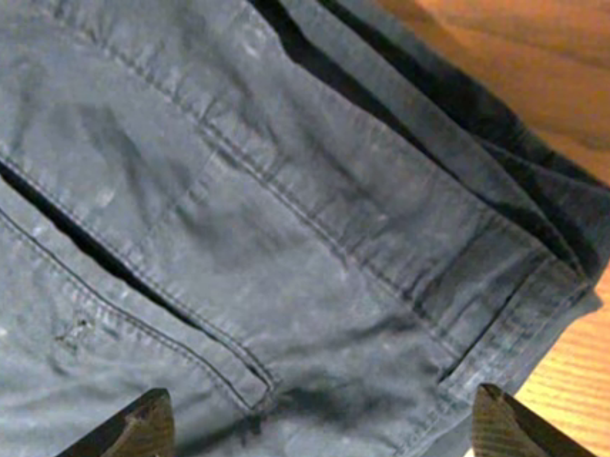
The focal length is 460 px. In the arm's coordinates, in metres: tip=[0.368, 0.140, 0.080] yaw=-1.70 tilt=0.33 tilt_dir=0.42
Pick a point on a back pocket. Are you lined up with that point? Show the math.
Back pocket: pixel (113, 268)
Going straight down, the gripper lands at: (360, 312)
Gap right in the image ≈ -0.108 m
Gap up in the image ≈ 0.012 m
Image right, in the arm's axes = (cos(yaw), sin(yaw)) = (cos(-1.70), sin(-1.70)) = (-0.129, -0.992)
Image up, in the arm's axes = (-sin(yaw), cos(yaw)) = (0.992, -0.129)
Move = gap right · image right + gap up · image up = -0.108 · (-0.129, -0.992) + 0.012 · (0.992, -0.129) = (0.026, 0.106) m
New position = tip + move = (0.368, 0.140) + (0.026, 0.106) = (0.394, 0.246) m
Length of the move = √(0.026² + 0.106²) = 0.109 m
Lined up (within 0.02 m)? 0.109 ≥ 0.02, so no
